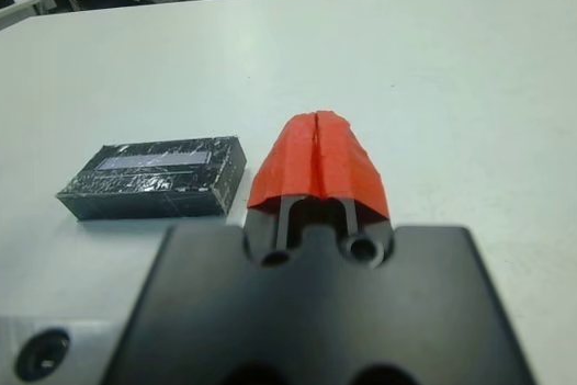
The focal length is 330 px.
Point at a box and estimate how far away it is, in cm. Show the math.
Location: (139, 196)
Edges: (67, 185), (242, 174)
Span in pixels = √((242 - 67)² + (185 - 174)²) = 175 px
Physical span ≈ 11.8 cm
Distance from the camera = focal length · physical span / span in pixels = 330 · 11.8 / 175 = 22.3 cm
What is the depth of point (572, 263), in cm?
16.9
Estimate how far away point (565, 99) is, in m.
0.278
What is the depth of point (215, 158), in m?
0.230
